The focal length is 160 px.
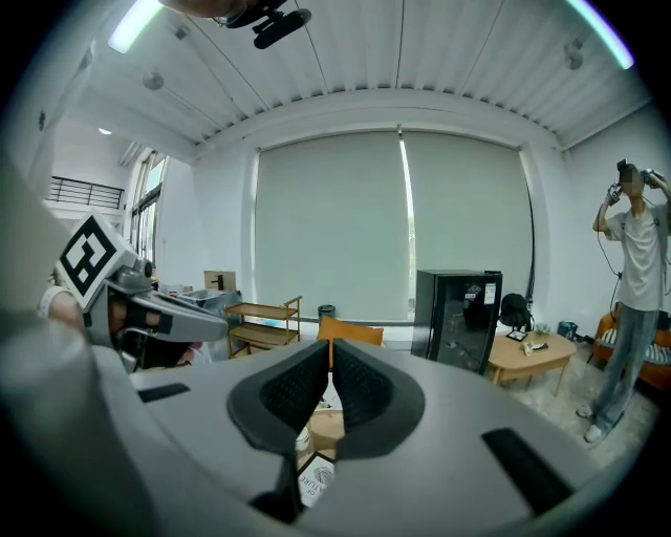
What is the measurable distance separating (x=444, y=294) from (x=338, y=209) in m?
1.204

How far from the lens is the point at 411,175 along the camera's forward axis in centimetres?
135.6

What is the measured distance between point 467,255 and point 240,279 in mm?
2361

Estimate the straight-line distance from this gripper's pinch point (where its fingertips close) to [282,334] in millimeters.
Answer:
1448

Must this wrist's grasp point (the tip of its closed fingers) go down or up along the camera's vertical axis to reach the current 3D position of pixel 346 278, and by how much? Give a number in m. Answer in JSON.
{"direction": "down", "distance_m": 0.079}

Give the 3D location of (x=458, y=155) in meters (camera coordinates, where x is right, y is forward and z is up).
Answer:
(1.338, 1.230, 1.173)

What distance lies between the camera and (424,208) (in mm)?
1349

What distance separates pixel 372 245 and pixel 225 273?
161.5 cm

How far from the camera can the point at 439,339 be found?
0.674 meters

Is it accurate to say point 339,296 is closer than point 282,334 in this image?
No

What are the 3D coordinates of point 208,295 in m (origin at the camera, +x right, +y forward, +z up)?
(-1.399, 1.473, -0.337)

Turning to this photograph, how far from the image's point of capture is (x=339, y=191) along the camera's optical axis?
1.509 m

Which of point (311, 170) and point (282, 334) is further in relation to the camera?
point (311, 170)

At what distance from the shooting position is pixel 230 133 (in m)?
1.476

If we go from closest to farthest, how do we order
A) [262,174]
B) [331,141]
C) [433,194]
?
[433,194] → [331,141] → [262,174]

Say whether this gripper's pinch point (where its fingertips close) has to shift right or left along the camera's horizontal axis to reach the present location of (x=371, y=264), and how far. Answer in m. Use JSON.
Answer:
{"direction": "right", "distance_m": 0.367}

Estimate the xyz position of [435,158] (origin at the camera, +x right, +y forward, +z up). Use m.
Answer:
(1.054, 1.290, 1.101)

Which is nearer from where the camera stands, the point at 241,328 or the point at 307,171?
the point at 241,328

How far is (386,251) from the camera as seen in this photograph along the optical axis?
1447 millimetres

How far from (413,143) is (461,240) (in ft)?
3.712

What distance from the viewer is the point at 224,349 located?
124.2 centimetres

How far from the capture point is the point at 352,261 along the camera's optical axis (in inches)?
59.69

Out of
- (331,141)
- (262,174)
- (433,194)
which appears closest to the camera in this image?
(433,194)

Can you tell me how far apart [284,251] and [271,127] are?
1503 millimetres

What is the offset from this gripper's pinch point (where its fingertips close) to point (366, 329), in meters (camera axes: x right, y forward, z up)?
(0.272, 1.113, -0.475)

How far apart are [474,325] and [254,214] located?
7.216 ft

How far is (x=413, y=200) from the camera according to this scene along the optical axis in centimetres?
136.7
